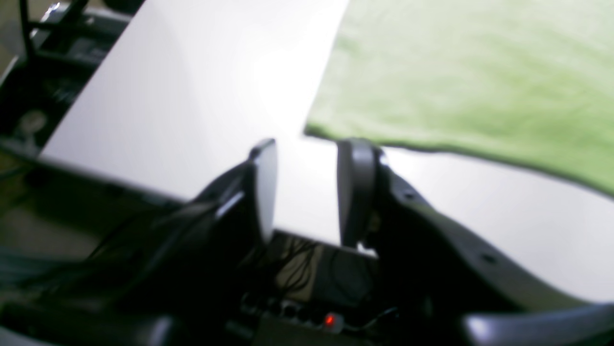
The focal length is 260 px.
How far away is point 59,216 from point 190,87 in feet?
3.91

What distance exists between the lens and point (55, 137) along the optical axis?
0.24 meters

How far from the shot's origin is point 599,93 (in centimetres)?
24.3

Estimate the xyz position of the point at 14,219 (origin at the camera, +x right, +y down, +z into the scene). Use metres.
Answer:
(-1.192, 0.176, 1.017)

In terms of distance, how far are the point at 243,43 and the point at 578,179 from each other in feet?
1.10

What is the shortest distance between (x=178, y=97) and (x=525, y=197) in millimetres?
323

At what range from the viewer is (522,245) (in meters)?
0.20

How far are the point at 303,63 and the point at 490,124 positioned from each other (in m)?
0.18

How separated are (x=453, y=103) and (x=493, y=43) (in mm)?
93

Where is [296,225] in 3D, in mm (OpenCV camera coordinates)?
(-13, 40, 208)

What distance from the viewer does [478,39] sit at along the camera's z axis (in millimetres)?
272

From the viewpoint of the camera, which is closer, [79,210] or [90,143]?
[90,143]

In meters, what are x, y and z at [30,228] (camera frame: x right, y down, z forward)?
(-1.106, 0.209, 1.003)

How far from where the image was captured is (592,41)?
26.5cm

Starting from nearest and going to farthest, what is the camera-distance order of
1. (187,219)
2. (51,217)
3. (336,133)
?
(187,219), (336,133), (51,217)

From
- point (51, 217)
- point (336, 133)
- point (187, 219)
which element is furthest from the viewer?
point (51, 217)

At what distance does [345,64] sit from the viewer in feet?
0.86

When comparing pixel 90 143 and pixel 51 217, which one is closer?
pixel 90 143

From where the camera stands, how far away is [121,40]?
0.28 metres

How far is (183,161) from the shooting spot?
0.23 m

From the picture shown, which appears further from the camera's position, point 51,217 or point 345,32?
point 51,217

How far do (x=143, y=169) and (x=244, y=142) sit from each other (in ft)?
0.30

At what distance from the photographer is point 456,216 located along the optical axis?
8.19 inches
